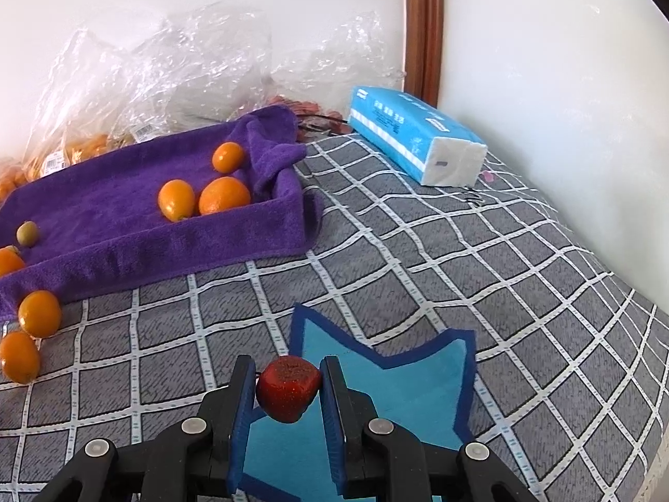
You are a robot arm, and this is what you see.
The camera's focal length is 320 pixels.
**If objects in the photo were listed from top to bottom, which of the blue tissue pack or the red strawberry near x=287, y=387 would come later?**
The red strawberry.

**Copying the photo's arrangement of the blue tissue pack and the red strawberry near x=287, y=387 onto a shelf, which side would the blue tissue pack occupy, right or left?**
Right.

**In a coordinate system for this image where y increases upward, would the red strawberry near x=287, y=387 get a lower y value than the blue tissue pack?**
Yes.

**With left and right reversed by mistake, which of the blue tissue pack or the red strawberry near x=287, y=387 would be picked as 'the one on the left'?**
The blue tissue pack.

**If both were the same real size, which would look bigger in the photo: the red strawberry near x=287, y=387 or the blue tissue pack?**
The red strawberry.

